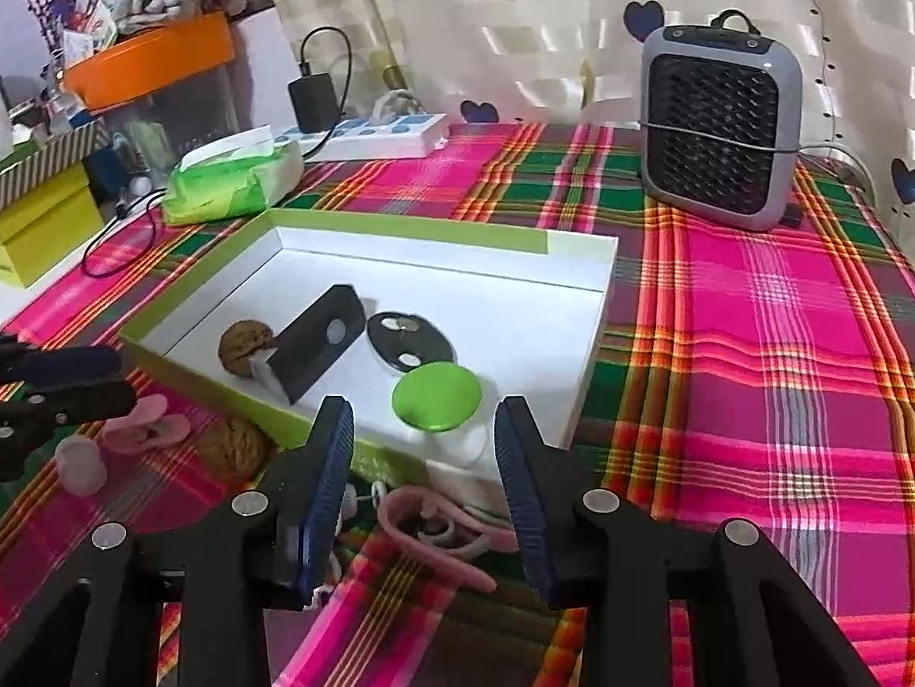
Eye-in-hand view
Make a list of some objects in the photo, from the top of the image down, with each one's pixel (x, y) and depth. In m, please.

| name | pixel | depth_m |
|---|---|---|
| black power adapter | [316, 109] | 0.520 |
| gray portable heater | [721, 117] | 0.252 |
| white power strip | [410, 136] | 0.467 |
| green tissue pack | [248, 173] | 0.425 |
| black oval object | [406, 342] | 0.218 |
| green round lid | [438, 396] | 0.175 |
| pink hair clip | [448, 537] | 0.145 |

